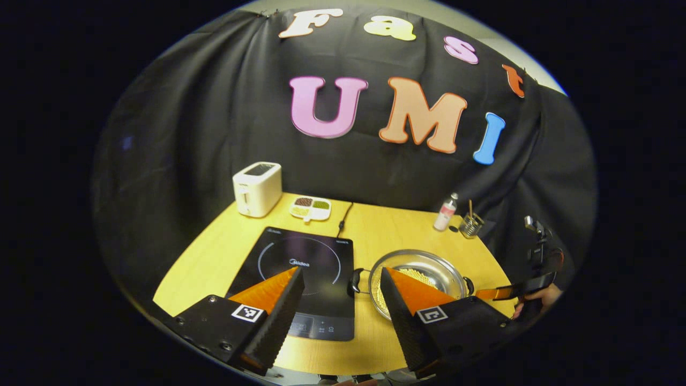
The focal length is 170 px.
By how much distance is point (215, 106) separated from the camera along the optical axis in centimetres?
44.7

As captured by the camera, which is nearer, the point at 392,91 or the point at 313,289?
the point at 313,289

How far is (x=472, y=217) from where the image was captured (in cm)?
62.9

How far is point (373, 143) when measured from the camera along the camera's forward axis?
2.034 feet

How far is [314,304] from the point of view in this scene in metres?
0.264

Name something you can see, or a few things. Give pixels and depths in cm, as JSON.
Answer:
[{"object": "table", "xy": [386, 230], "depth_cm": 59.8}, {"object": "small snack tray", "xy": [310, 208], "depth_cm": 65.0}, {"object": "induction cooktop", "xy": [319, 277], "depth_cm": 32.9}, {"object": "toaster", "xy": [257, 187], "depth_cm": 49.4}]

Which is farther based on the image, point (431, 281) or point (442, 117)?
point (442, 117)

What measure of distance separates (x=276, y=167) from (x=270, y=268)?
0.440 metres

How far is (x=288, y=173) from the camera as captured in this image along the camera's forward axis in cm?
70.6

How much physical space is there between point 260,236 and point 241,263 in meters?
0.102

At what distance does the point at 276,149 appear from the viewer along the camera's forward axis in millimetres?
649

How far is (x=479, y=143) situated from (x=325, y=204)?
76.4 centimetres

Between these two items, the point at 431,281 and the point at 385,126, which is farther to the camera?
the point at 385,126

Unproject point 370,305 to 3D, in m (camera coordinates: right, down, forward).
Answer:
(0.058, 0.270, 0.301)

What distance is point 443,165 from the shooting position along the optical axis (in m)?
0.637

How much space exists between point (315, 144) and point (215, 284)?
62.3 centimetres

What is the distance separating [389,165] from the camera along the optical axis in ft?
2.168

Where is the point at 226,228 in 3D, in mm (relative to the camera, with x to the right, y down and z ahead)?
(-394, 120, 476)
